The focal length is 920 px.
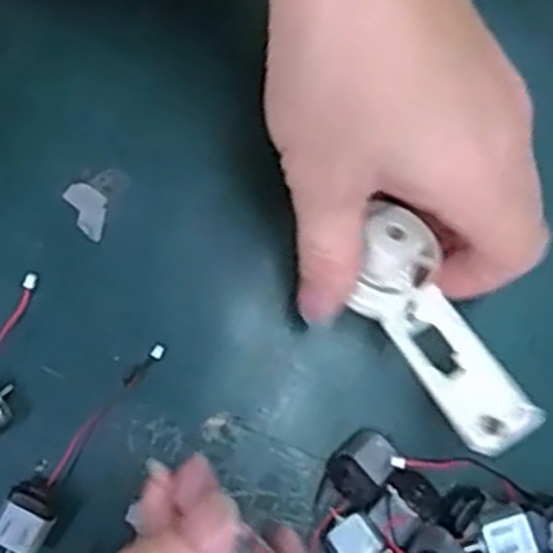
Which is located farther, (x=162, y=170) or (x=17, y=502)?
(x=162, y=170)

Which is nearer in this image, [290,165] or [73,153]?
[290,165]

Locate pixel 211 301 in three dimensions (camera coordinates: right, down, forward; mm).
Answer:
(-25, 10, 356)

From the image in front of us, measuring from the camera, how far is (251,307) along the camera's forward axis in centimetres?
35.6

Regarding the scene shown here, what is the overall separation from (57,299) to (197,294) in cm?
5.4

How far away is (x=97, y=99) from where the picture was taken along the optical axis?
1.180ft

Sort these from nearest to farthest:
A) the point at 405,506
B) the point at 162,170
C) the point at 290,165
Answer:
the point at 290,165 < the point at 405,506 < the point at 162,170

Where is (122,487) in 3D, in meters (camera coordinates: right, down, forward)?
(-0.058, 0.079, 0.343)

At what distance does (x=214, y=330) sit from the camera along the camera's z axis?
354 millimetres

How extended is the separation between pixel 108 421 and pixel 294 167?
5.10 inches

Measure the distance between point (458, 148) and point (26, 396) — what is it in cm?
18.8

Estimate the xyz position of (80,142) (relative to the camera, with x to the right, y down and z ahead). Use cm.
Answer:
(-7.7, -5.3, 35.7)

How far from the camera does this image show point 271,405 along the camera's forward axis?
0.351 m

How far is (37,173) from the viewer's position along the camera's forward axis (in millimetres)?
354

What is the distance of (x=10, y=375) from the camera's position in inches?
13.61

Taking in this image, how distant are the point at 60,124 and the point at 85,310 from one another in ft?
0.243

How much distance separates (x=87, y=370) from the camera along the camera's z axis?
13.75 inches

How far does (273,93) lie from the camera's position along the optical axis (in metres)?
0.270

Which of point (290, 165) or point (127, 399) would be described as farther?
point (127, 399)

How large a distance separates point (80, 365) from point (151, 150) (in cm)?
8.9

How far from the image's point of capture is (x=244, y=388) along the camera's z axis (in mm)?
352

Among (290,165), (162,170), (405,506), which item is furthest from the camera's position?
(162,170)

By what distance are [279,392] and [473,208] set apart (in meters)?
0.115
